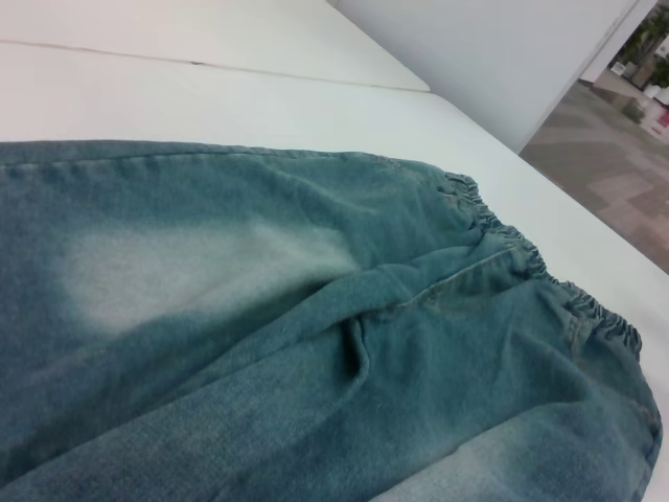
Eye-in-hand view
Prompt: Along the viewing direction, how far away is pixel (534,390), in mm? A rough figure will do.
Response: 397 millimeters

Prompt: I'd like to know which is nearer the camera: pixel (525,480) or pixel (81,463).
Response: pixel (81,463)

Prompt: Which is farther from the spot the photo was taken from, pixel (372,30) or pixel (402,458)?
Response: pixel (372,30)

